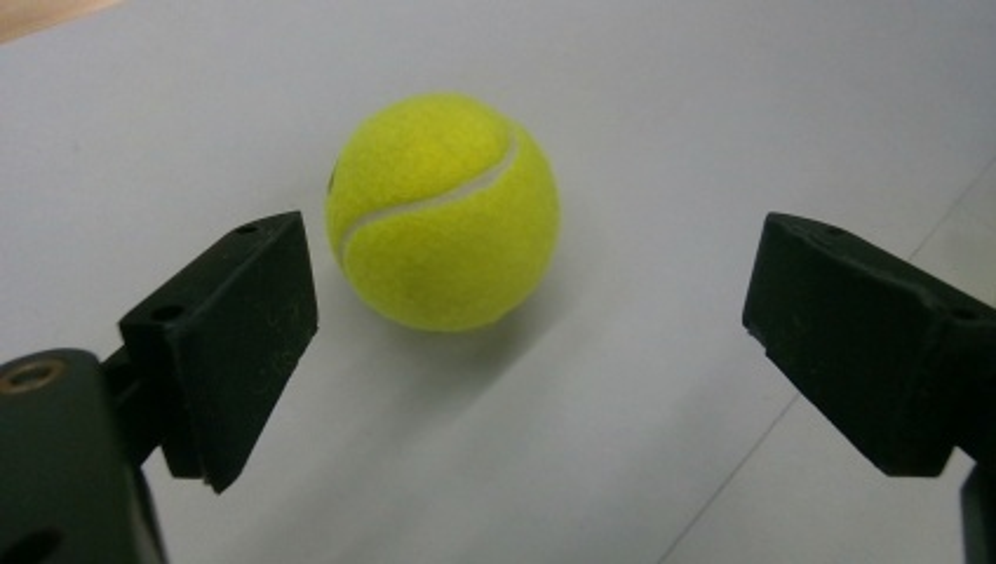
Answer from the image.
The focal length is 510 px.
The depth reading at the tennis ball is 12cm.
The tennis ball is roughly 6cm across.
